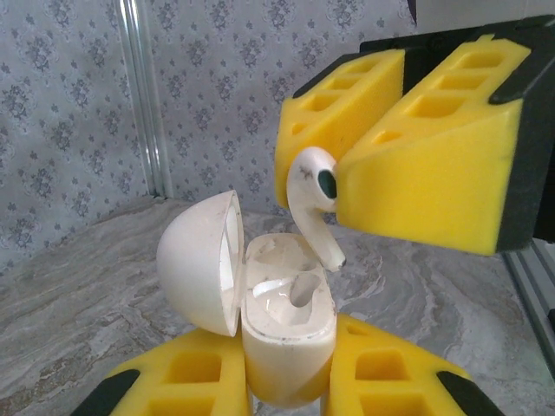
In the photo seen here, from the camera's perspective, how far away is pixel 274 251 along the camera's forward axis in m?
0.081

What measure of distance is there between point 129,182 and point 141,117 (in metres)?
0.145

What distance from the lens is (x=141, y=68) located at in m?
0.707

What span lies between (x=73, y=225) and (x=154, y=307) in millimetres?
307

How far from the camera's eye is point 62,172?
593 millimetres

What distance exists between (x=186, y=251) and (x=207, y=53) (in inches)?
26.84

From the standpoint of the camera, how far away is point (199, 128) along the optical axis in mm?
736

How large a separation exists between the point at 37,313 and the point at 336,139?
48.6cm

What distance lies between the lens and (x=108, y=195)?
0.701 m

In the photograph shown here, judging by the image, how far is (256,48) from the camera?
2.050ft

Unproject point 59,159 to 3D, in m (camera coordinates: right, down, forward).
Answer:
(-0.375, -0.084, 0.584)

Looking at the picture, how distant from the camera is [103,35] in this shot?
2.082 feet

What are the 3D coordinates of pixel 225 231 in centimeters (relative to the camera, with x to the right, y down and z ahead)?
(-1.0, 0.5, 6.9)

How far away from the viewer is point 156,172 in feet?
2.635

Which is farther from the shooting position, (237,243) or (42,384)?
(42,384)

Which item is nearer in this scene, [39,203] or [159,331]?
[159,331]

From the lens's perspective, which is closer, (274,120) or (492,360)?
(492,360)

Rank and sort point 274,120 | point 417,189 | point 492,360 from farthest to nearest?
point 274,120 > point 492,360 > point 417,189

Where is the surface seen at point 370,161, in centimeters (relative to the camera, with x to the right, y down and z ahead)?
(1.6, -0.8, 5.7)

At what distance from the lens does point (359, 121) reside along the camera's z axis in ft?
0.270

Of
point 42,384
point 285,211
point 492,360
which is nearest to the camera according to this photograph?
point 42,384

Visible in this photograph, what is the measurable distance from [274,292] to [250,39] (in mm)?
642

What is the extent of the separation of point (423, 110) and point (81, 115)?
68.2 centimetres
